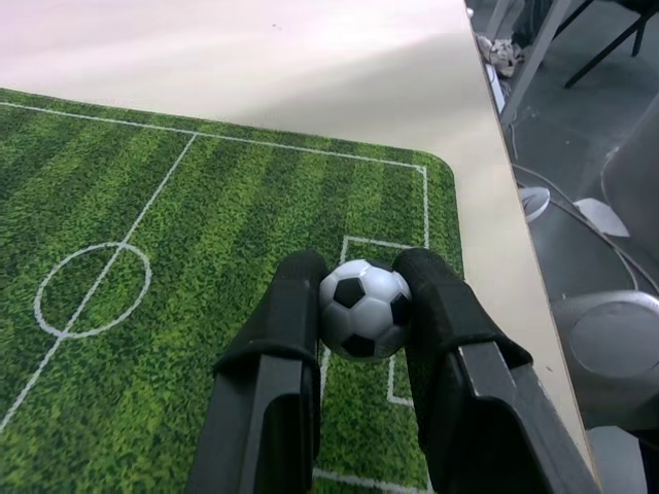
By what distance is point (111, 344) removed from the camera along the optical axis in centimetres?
12.1

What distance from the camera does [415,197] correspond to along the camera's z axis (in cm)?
17.0

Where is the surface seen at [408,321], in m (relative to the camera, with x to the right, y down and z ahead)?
(0.016, 0.015, 0.082)

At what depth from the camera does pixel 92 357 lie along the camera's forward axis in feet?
0.386

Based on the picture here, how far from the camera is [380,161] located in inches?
7.33

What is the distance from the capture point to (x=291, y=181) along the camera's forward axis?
0.175 metres

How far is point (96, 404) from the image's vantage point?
10.9cm

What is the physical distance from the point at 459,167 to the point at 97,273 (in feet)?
0.507

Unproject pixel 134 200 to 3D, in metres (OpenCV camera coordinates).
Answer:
(-0.079, -0.020, 0.164)

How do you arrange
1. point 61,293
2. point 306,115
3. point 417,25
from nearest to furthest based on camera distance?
point 61,293 < point 306,115 < point 417,25

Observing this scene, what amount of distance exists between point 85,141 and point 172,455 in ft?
0.513

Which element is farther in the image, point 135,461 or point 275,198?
point 275,198

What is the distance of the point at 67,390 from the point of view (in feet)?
0.365

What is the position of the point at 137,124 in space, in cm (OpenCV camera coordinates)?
(-9.6, -6.2, 20.1)

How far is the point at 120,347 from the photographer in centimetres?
12.0

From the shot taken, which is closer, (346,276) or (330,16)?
(346,276)

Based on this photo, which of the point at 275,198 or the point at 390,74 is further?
the point at 390,74

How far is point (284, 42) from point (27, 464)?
0.866ft

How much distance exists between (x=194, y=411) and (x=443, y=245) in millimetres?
100

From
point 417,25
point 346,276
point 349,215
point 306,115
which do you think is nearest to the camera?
point 346,276

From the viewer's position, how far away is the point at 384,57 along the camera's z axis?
0.861 feet

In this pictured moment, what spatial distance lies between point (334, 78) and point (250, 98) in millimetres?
53

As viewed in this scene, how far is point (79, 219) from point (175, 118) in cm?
7.5
